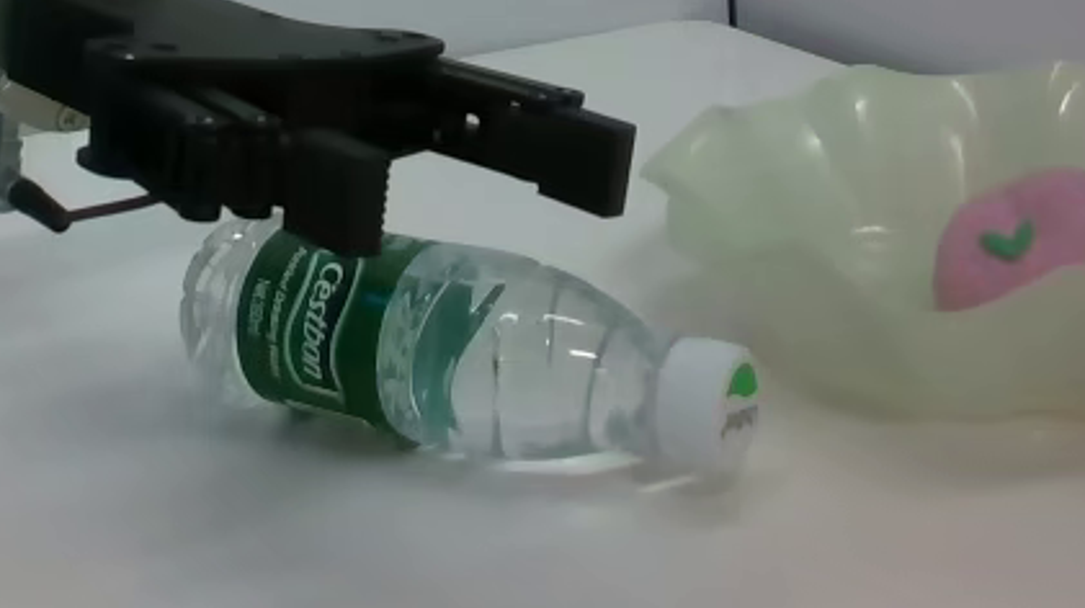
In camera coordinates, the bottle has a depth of 43 centimetres.
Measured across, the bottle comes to 6 centimetres.
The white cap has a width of 3 centimetres.
